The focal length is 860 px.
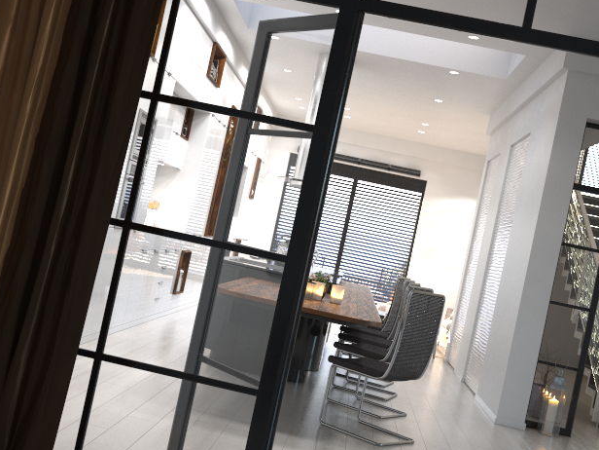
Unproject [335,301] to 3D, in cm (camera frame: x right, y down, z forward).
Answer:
(26, 54, 607)

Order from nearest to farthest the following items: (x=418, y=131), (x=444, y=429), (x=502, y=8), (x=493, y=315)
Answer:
(x=502, y=8), (x=444, y=429), (x=493, y=315), (x=418, y=131)

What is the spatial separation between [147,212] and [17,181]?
1.68ft

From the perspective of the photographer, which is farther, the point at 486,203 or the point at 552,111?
the point at 486,203

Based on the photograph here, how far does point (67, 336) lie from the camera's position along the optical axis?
2933mm

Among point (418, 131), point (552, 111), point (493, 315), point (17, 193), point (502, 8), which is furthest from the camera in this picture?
point (418, 131)

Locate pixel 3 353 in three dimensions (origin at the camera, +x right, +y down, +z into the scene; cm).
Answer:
(-104, 45, 303)

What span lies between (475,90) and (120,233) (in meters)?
7.64

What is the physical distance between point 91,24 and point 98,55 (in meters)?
0.15

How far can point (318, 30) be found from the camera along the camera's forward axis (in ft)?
11.0

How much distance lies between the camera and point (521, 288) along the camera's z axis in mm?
7424

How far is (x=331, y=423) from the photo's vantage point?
5903 mm

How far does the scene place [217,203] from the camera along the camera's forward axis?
11.0 ft

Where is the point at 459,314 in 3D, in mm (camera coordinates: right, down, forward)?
(2077, 1155, 11244)

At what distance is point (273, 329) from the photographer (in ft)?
10.9

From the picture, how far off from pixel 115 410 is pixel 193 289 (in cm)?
56

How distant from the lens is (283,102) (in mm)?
3341

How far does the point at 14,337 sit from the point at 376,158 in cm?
1313

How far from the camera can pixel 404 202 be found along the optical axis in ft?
53.1

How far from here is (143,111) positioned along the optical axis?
3377 millimetres

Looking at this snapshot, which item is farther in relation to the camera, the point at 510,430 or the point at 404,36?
the point at 404,36

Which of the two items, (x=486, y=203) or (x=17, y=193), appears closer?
(x=17, y=193)

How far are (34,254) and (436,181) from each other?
13193 mm
